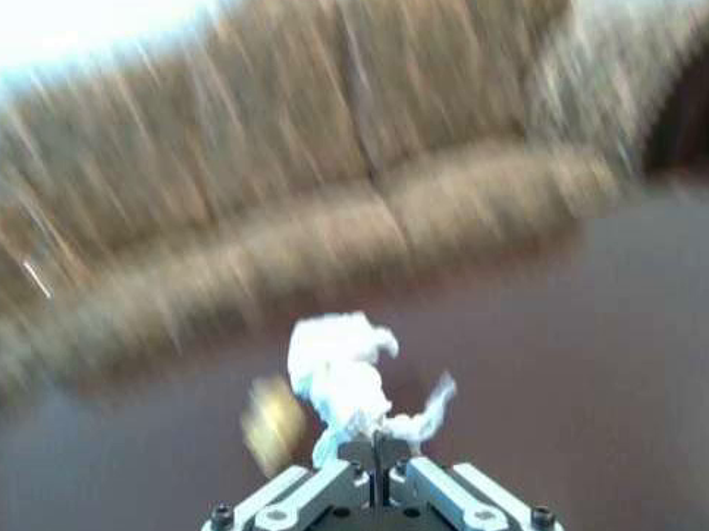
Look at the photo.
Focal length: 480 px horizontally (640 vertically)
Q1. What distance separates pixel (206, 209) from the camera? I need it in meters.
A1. 1.56 metres, roughly.

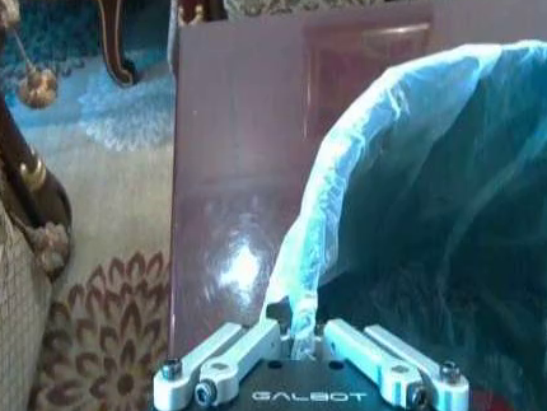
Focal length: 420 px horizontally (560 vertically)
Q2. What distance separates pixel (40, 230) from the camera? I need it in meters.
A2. 1.02 metres, roughly.

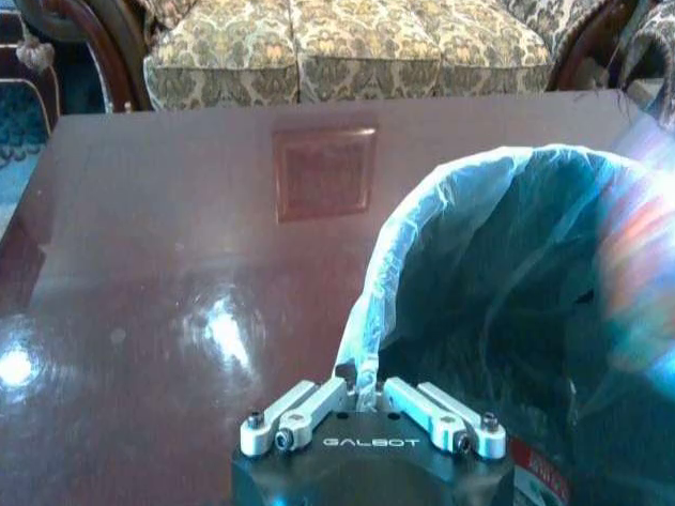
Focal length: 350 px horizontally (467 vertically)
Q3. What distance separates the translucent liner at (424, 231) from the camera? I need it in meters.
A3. 0.23 metres, roughly.

